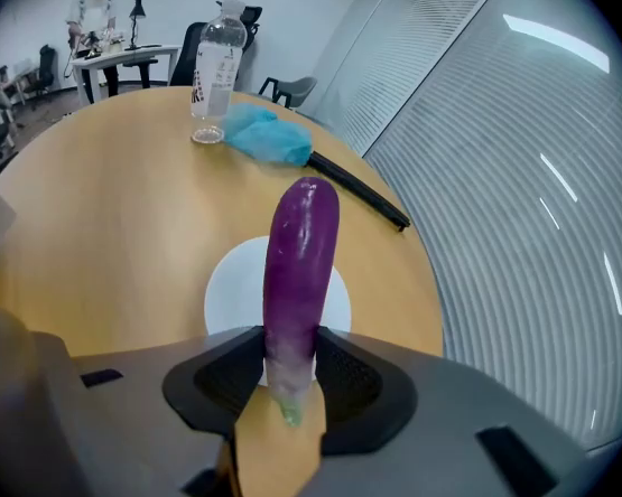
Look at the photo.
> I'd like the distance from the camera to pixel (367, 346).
0.071 meters.
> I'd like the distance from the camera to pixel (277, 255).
0.095 meters.
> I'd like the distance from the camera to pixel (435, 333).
0.274 meters.
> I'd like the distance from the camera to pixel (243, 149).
0.253 meters.
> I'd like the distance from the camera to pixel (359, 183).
0.322 meters.
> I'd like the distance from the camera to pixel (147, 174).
0.155 meters.
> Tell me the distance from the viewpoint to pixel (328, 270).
0.104 meters.
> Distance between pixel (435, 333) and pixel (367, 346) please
0.320 meters.
